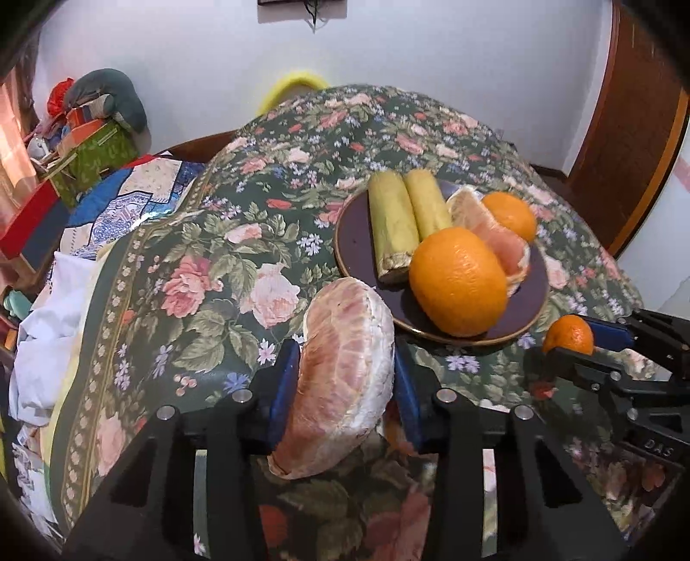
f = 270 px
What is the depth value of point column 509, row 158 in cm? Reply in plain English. From the viewpoint of this photo, point column 509, row 158 is 41.4 centimeters away.
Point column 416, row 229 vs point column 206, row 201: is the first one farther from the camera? No.
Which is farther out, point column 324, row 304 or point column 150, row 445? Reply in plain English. As for point column 324, row 304 and point column 150, row 445, the farther away is point column 324, row 304.
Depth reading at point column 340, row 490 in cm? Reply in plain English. The picture puts point column 340, row 490 at a depth of 10.2 centimeters.
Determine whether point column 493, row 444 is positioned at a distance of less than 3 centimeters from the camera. No.
